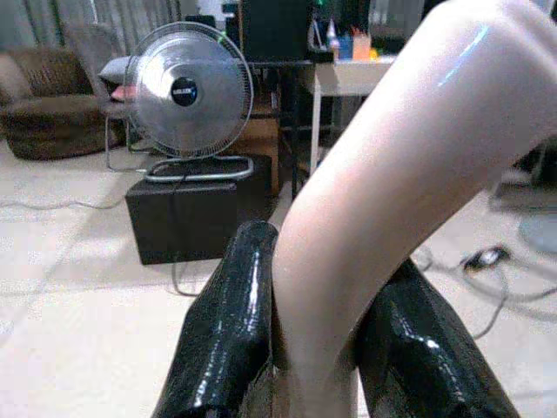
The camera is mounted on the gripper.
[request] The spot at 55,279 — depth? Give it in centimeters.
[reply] about 118.3 centimeters
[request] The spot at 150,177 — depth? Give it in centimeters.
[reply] about 119.0 centimeters
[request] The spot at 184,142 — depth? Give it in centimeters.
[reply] about 115.9 centimeters
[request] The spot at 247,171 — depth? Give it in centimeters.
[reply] about 122.7 centimeters
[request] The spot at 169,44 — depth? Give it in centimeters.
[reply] about 110.5 centimeters
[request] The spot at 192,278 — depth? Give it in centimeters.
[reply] about 118.7 centimeters
